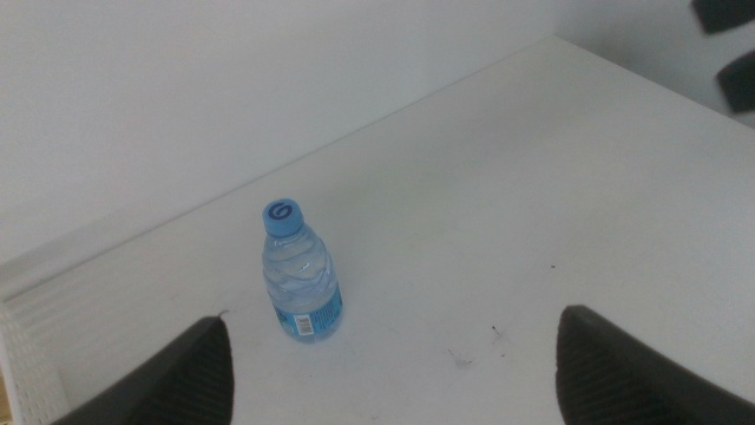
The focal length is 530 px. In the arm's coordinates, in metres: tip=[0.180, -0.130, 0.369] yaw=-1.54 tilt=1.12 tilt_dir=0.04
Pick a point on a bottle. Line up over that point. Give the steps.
Bottle: pixel (297, 263)
Going straight down, the gripper lands: below the picture
Gap right in the picture ≈ -0.083 m
Gap up in the picture ≈ 0.228 m
Picture right, in the arm's axes = (cos(yaw), sin(yaw)) = (cos(-1.54), sin(-1.54)) = (0.031, -1.000)
Picture up, in the arm's axes = (-sin(yaw), cos(yaw)) = (1.000, 0.031)
Move = gap right * picture right + gap up * picture up = -0.083 * (0.031, -1.000) + 0.228 * (1.000, 0.031) = (0.225, 0.090) m
New position = tip + move = (0.180, -0.130) + (0.225, 0.090) = (0.405, -0.040) m
Length of the move = sqrt(0.225^2 + 0.090^2) = 0.242 m
Already lined up (within 0.02 m)? 0.242 >= 0.02, so no
